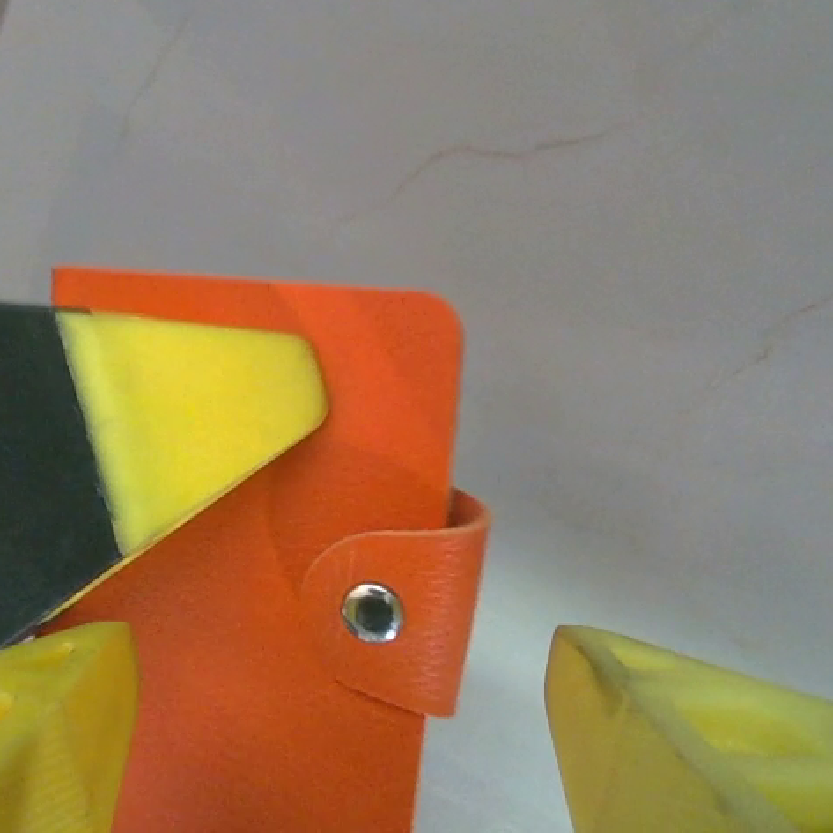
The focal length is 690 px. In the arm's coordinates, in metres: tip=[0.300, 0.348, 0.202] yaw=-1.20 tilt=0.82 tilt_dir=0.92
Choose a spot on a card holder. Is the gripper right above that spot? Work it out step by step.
Card holder: pixel (286, 728)
Going straight down, the gripper lands at: (397, 644)
Offset right in the image: about -0.023 m
Offset up in the image: about -0.016 m
Image right, in the arm's axes = (cos(yaw), sin(yaw)) = (cos(-1.20), sin(-1.20)) = (0.362, -0.932)
Image up, in the arm's axes = (-sin(yaw), cos(yaw)) = (0.932, 0.362)
Move = offset right * image right + offset up * image up = -0.023 * (0.362, -0.932) + (-0.016) * (0.932, 0.362) = (-0.023, 0.016) m
New position = tip + move = (0.300, 0.348) + (-0.023, 0.016) = (0.277, 0.364) m
Distance to move = sqrt((-0.023)^2 + 0.016^2) = 0.028 m
Lined up (within 0.02 m)? 0.028 >= 0.02, so no
